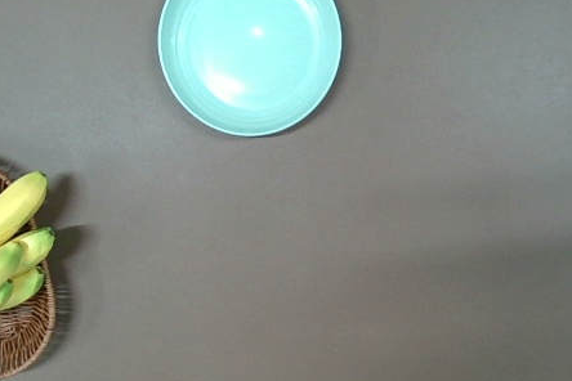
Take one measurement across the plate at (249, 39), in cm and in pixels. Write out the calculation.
Real span ~ 20.1 cm
Edge pixels: (157, 41), (343, 41)
Span in the image = 343 - 157 = 186 px
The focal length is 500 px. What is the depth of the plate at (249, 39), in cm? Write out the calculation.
Depth = focal length * real span / span in the image = 500 * 20.1 / 186 = 54.0 cm
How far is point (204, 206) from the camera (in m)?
0.59
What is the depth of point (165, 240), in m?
0.60
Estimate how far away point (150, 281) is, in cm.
61.0
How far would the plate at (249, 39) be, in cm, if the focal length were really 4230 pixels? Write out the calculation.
Depth = focal length * real span / span in the image = 4230 * 20.1 / 186 = 457.1 cm
